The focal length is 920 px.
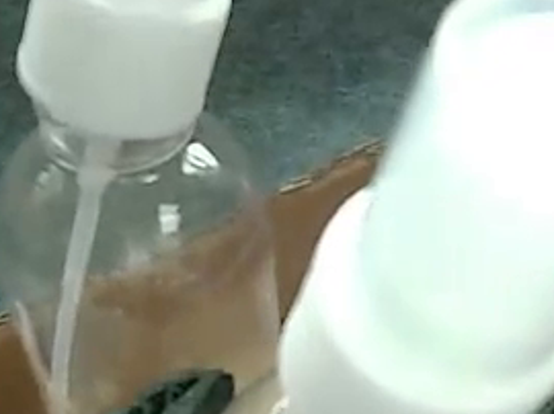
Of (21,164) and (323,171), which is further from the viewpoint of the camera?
(323,171)

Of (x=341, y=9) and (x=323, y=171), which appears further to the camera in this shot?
(x=341, y=9)

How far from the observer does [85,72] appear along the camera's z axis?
0.110m

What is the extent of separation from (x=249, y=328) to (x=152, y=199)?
30mm

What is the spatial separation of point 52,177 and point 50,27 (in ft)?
0.085

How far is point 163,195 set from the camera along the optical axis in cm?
12.6

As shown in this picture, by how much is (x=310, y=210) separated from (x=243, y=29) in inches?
4.99

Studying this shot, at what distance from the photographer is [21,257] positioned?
0.137 m

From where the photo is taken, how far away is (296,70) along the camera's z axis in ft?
0.999

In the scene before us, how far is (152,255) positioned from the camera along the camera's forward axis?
0.130m

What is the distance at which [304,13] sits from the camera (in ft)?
1.074

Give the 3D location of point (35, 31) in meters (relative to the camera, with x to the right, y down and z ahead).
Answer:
(-0.028, -0.021, 0.112)

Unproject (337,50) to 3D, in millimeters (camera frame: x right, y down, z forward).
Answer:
(20, -53, 312)

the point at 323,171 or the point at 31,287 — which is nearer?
the point at 31,287

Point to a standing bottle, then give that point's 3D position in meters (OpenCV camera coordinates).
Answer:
[136, 189], at (-0.019, -0.002, 0.125)

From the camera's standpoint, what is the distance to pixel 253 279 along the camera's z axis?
139mm

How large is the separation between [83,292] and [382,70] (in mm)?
189

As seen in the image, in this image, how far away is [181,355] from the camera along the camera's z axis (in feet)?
0.466
